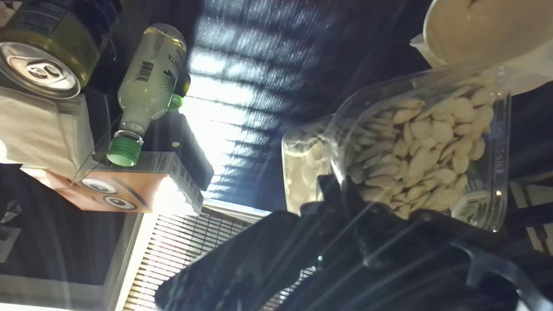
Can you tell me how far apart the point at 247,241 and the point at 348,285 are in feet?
0.129

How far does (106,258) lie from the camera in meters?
1.167

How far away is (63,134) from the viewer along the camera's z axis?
1.358ft

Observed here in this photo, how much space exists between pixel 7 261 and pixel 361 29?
1295mm

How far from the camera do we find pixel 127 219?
123.4 cm

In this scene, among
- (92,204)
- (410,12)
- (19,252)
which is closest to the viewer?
(410,12)

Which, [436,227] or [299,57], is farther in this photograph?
[299,57]

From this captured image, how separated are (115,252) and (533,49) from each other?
1.296 m

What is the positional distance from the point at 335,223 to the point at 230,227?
137.4 centimetres

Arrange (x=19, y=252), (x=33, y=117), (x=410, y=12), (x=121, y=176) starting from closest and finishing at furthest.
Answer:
(x=410, y=12), (x=33, y=117), (x=121, y=176), (x=19, y=252)

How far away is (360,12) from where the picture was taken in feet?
1.086

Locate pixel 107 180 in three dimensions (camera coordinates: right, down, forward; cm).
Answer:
(-33.4, 4.5, 61.9)

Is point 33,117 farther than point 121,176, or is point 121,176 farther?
point 121,176

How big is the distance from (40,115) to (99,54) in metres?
0.183

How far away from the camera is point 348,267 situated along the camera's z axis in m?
0.087

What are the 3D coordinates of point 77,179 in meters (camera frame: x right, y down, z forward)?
(-0.335, 0.036, 0.527)

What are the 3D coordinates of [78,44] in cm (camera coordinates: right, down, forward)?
(-14.7, -8.4, 23.3)

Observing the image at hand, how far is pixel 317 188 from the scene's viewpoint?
160 millimetres

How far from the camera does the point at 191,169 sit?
26.01 inches

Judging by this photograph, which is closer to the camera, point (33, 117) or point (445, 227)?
point (445, 227)

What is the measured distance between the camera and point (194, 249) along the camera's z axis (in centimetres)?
134.8

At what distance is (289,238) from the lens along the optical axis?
4.51 inches

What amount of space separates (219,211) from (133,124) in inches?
46.32
